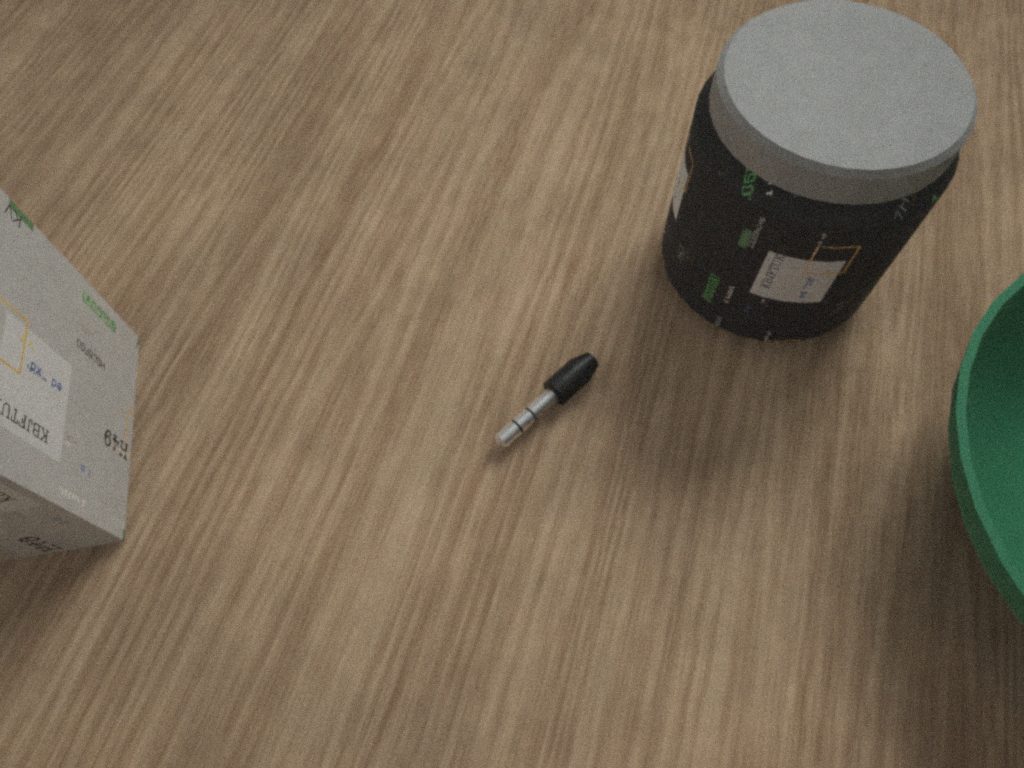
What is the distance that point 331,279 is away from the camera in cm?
32.2

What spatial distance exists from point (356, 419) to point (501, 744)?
13.1 cm

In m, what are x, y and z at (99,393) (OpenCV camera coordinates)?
(-0.153, 0.004, 0.269)

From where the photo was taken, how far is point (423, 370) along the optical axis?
0.985ft

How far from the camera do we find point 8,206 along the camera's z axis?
231mm

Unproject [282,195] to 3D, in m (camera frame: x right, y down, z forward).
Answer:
(-0.109, -0.090, 0.345)

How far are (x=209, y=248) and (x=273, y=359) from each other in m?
0.070

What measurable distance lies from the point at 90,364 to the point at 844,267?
27.2cm

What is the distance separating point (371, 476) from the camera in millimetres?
280

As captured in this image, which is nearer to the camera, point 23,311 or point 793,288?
point 23,311

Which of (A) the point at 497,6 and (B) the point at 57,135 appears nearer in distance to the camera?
(B) the point at 57,135

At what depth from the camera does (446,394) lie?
29.5cm

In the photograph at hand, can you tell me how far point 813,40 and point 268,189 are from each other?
0.794ft

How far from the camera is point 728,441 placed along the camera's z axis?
283 millimetres

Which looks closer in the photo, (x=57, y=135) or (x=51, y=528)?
(x=51, y=528)

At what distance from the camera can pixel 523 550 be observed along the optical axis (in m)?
0.265

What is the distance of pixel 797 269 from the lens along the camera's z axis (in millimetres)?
254

